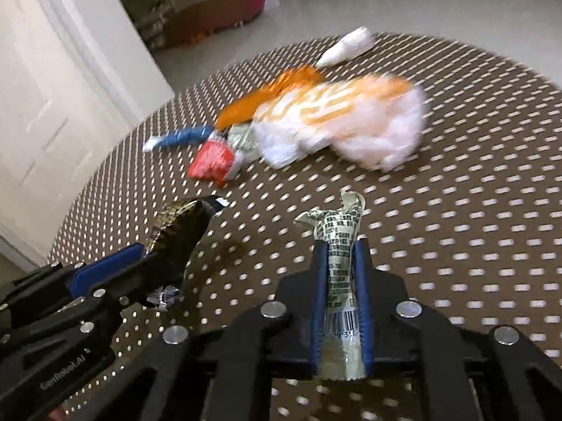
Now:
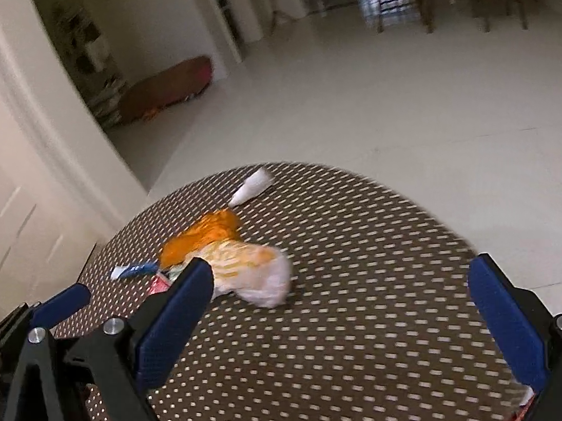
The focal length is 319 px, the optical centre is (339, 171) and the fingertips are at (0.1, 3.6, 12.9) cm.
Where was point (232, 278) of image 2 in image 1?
[337, 119]
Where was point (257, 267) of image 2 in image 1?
[383, 100]
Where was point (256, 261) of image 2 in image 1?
[384, 89]
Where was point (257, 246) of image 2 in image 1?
[384, 75]
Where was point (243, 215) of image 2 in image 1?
[333, 76]
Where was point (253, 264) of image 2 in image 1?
[379, 93]
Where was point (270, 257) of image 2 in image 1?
[402, 89]
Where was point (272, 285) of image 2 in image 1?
[397, 132]
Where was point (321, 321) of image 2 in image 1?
[461, 192]
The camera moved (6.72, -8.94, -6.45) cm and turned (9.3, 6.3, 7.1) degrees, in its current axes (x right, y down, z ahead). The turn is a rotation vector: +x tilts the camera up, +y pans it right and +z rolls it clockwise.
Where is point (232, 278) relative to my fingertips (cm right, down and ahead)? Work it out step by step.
In image 1: (337, 119)
Lens distortion: too large to triangulate
Estimated depth ≈ 25.9 cm
Right of the camera ≈ -9.5 cm
Down from the camera ≈ 9.5 cm
Offset = (right, down, depth) − fingertips = (-9.5, 9.5, 25.9) − (0.1, 3.6, 12.9) = (-9.6, 5.9, 13.0) cm
Between the fingers? no
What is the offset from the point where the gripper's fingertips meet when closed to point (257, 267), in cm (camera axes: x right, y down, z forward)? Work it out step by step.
In image 1: (383, 100)
Lens distortion: small
Without the rotation = (383, 100) rotated by (-9.3, -6.3, -7.1) degrees = (341, 151)
Parallax in y = 151 − 267 = -116 px
Pixels from centre = 151 − 171 = -20 px
Depth = (focal length × move down − pixels from centre × move ahead) ÷ parallax = (319 × (-8.94) − (-20) × (-6.45)) ÷ (-116) = (-2851.86 − 129) ÷ (-116) = -2980.86 ÷ (-116) = 25.7 cm
Right of the camera ≈ -7.0 cm
Down from the camera ≈ 8.2 cm
Offset = (right, down, depth) − fingertips = (-7.0, 8.2, 25.7) − (0.1, 3.6, 12.9) = (-7.1, 4.6, 12.8) cm
Between the fingers? no
